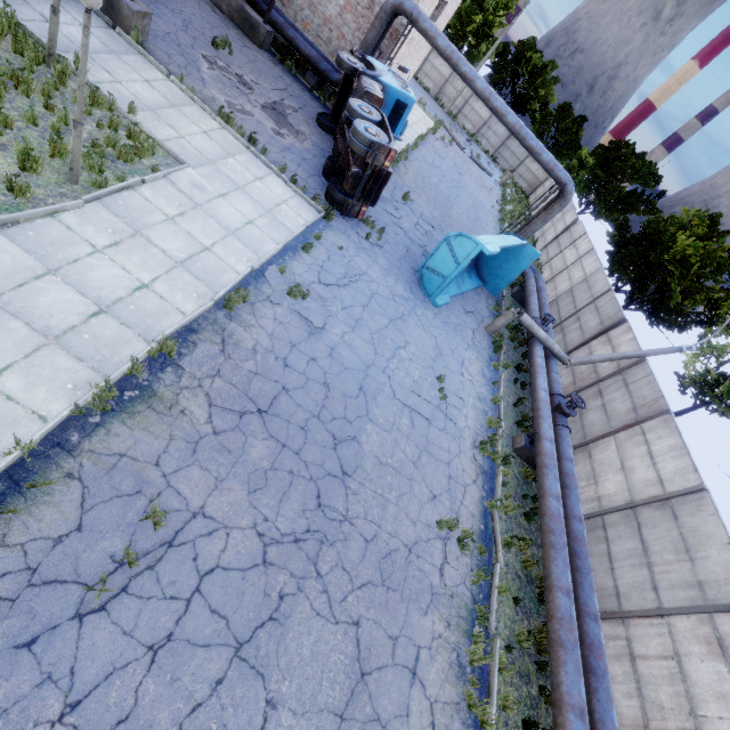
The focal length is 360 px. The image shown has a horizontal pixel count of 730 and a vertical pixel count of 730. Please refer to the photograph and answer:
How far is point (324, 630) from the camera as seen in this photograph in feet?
19.5

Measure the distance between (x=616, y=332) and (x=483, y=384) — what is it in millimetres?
7873

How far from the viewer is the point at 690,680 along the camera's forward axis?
7742 millimetres

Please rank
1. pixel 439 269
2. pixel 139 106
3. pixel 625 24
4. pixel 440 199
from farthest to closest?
pixel 625 24, pixel 440 199, pixel 439 269, pixel 139 106

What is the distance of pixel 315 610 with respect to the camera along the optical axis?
600 centimetres

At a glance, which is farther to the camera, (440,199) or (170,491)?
(440,199)

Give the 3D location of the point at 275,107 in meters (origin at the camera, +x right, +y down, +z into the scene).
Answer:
(-3.61, -10.38, 14.73)

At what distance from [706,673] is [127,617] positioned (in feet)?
36.3

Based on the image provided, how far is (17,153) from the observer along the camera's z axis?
6.63 meters

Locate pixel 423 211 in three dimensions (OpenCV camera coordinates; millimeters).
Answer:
(3050, -7966, 18953)

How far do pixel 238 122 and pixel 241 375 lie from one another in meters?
10.1

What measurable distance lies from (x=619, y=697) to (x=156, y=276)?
45.8ft

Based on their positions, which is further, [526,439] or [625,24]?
[625,24]

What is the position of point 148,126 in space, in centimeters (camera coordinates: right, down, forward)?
(-576, -636, 972)

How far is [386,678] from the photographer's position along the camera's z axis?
20.1 ft

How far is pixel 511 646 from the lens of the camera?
26.2ft

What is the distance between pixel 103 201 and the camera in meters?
7.66

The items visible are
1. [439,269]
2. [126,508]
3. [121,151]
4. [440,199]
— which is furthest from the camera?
[440,199]

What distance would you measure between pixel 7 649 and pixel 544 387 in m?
14.0

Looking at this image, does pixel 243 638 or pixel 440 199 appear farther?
pixel 440 199

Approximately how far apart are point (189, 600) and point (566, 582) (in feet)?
25.5

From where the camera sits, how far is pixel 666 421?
463 inches

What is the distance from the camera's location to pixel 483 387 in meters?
13.1
